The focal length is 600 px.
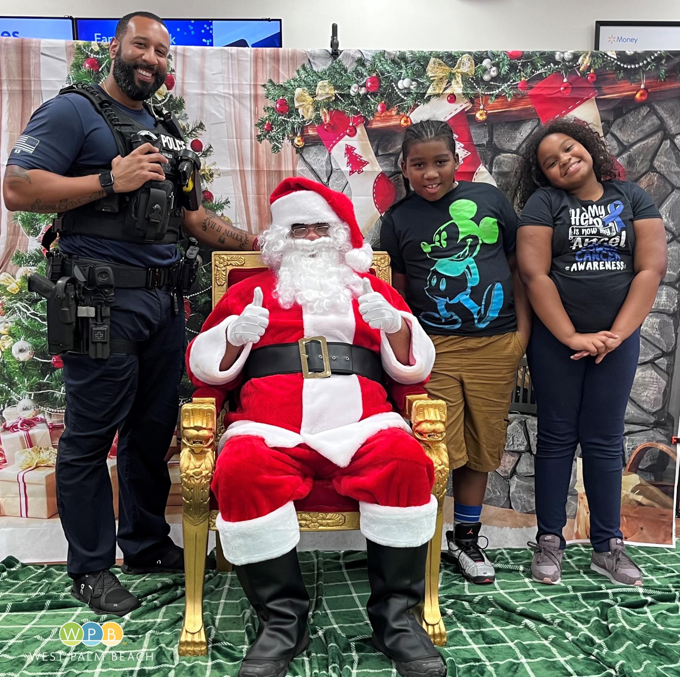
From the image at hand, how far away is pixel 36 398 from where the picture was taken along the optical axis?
2.77 m

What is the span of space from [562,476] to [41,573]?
230cm

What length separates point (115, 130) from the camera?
86.4 inches

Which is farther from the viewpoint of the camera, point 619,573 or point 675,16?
point 675,16

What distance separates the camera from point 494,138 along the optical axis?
281 cm

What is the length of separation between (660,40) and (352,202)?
10.3 feet

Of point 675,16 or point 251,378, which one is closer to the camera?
point 251,378

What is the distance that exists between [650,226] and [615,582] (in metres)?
1.48

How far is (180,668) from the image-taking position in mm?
1902

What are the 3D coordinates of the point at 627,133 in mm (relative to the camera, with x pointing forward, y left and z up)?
(2795, -1336, 956)

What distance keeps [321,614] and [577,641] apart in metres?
0.90

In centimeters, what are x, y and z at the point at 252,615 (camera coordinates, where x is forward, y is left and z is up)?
(223, 32, -103)

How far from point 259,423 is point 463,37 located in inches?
140

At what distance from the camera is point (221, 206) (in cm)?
280

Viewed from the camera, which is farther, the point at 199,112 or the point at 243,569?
the point at 199,112

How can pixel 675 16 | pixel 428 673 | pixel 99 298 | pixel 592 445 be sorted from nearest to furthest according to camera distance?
pixel 428 673, pixel 99 298, pixel 592 445, pixel 675 16

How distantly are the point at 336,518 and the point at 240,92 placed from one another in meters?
1.93

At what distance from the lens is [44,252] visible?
8.61ft

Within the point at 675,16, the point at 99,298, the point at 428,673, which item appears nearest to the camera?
the point at 428,673

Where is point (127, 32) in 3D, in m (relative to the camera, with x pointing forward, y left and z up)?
(2.26, 0.80, 1.15)

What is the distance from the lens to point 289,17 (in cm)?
433

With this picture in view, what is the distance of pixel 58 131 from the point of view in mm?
2107

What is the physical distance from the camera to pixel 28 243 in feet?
8.89
